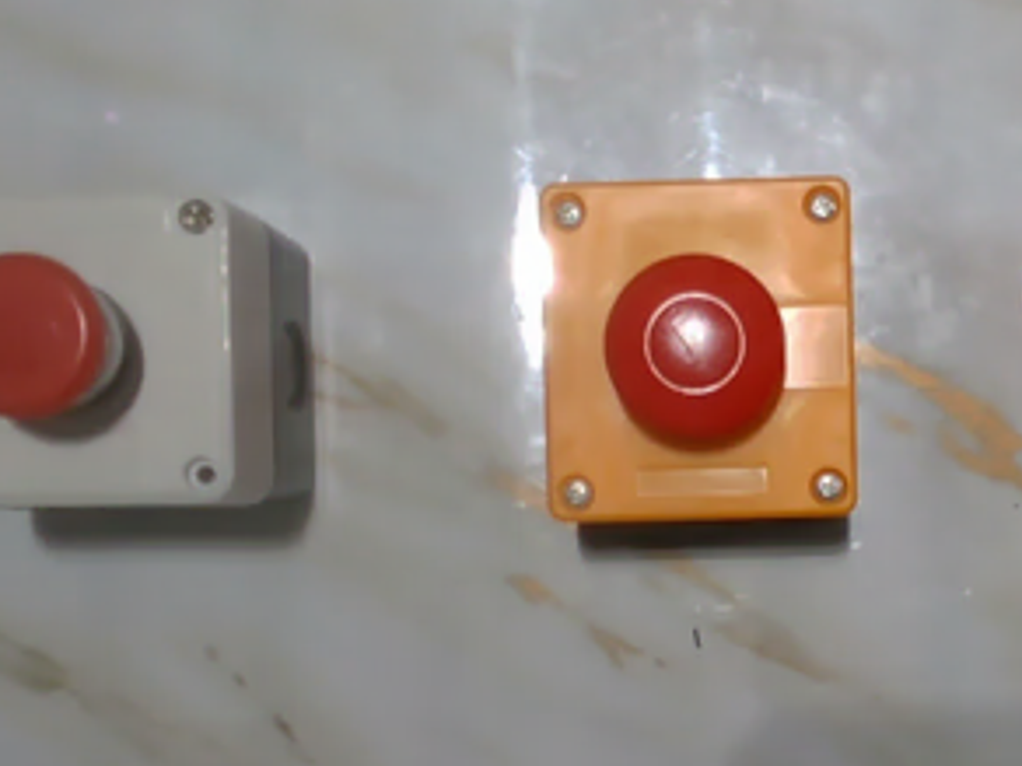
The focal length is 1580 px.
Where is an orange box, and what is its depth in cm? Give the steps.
Pixel: (701, 267)
Edges: (698, 184), (703, 520)
Apparent size = √((703 - 698)² + (520 - 184)²) = 336 px
Real size ≈ 7.9 cm
Depth = focal length × real size / apparent size = 1580 × 7.9 / 336 = 37.1 cm
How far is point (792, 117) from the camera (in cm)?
43.5
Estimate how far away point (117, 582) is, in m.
0.43
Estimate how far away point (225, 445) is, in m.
0.37
